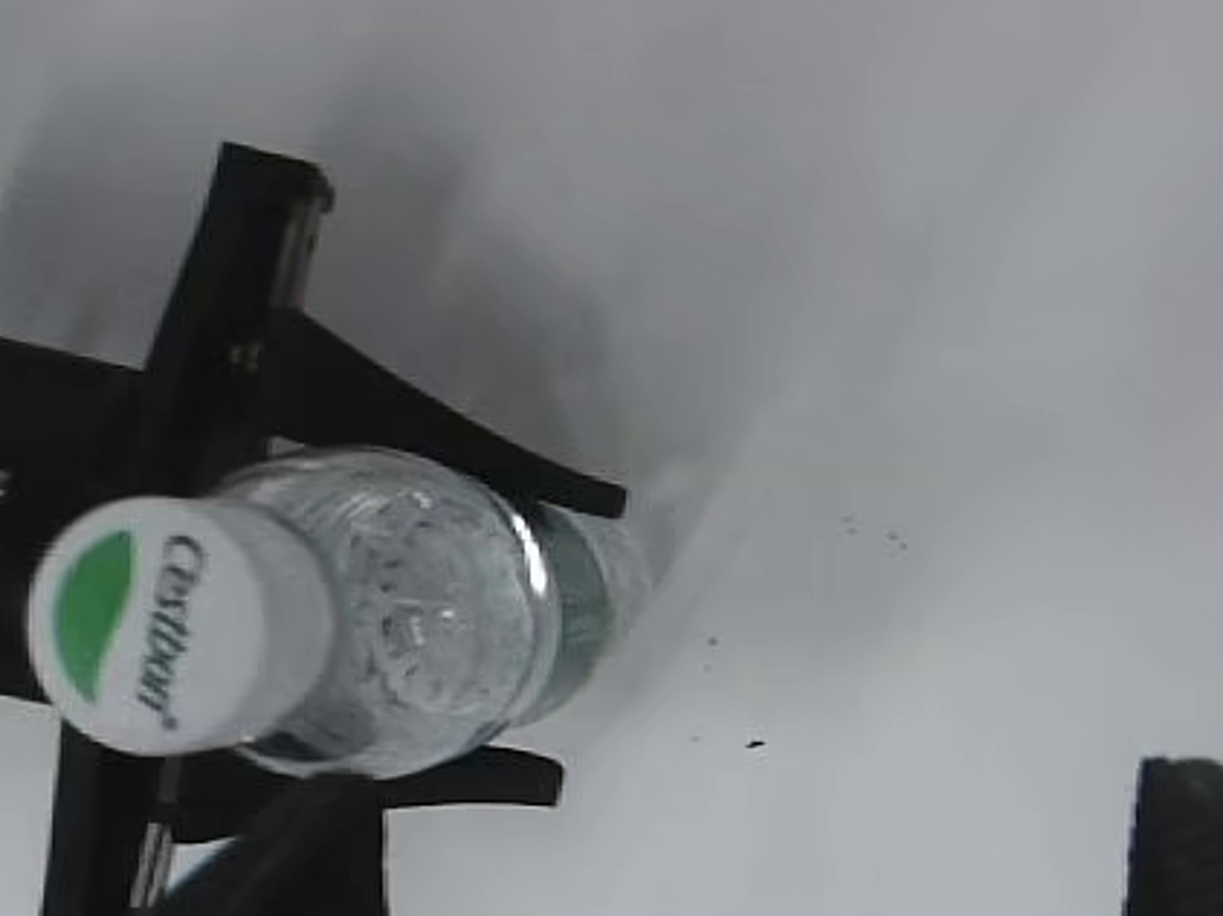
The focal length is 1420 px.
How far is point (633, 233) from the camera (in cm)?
33.5
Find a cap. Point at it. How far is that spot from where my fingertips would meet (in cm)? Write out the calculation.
Where the fingertips would meet: at (760, 874), depth ≈ 12.1 cm
Cap: at (169, 624), depth ≈ 16.8 cm
Forward = object depth - fingertip depth = 16.8 - 12.1 = 4.7 cm
Right of the fingertips ≈ -7.0 cm
Down from the fingertips ≈ -2.0 cm
Distance = √(forward² + right² + down²) = √(4.7² + (-7.0)² + (-2.0)²) = 8.7 cm
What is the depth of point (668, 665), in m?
0.343
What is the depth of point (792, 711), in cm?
34.0
